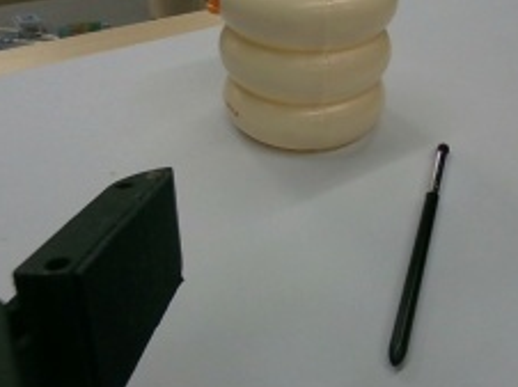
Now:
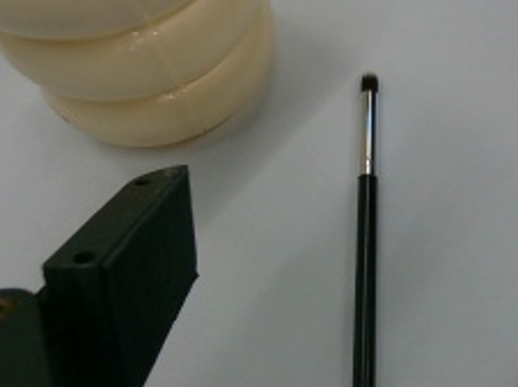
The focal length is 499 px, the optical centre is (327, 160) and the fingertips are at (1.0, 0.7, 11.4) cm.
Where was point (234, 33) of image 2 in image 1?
[366, 82]
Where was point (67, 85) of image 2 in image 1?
[253, 80]
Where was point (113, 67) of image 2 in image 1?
[292, 73]
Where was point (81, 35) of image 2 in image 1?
[286, 44]
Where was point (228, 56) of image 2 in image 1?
[356, 98]
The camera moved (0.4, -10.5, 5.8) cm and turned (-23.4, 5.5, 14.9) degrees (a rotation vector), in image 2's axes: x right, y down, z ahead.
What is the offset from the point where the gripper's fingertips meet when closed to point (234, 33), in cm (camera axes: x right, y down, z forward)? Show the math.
Same point in image 1: (366, 82)
Lens distortion: small
Without the rotation = (366, 82) rotated by (23.4, -5.5, -14.9) degrees = (266, -155)
Shift in y = -155 - 33 = -188 px
Pixels from centre = -155 - 160 = -315 px
Depth = (focal length * move down - pixels from centre * move ahead) / shift = (499 * (-10.5) - (-315) * 5.8) / (-188) = (-5239.5 - (-1827)) / (-188) = -3412.5 / (-188) = 18.2 cm
Right of the camera = (x - centre x) * depth / focal length = (234 - 327) * 18.2 / 499 = -3.4 cm
Down from the camera = (y - centre y) * depth / focal length = (33 - 160) * 18.2 / 499 = -4.6 cm
Offset = (right, down, depth) - fingertips = (-3.4, -4.6, 18.2) - (1.0, 0.7, 11.4) = (-4.4, -5.3, 6.8) cm
Between the fingers? no
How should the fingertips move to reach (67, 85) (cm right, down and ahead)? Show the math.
Same point in image 1: (253, 80)
Lens distortion: small
Without the rotation = (253, 80) rotated by (23.4, -5.5, -14.9) degrees = (135, -125)
Shift in y = -125 - 85 = -210 px
Pixels from centre = -125 - 160 = -285 px
Depth = (focal length * move down - pixels from centre * move ahead) / shift = (499 * (-10.5) - (-285) * 5.8) / (-210) = (-5239.5 - (-1653)) / (-210) = -3586.5 / (-210) = 17.1 cm
Right of the camera = (x - centre x) * depth / focal length = (67 - 327) * 17.1 / 499 = -8.9 cm
Down from the camera = (y - centre y) * depth / focal length = (85 - 160) * 17.1 / 499 = -2.6 cm
Offset = (right, down, depth) - fingertips = (-8.9, -2.6, 17.1) - (1.0, 0.7, 11.4) = (-9.9, -3.3, 5.7) cm
Between the fingers? no
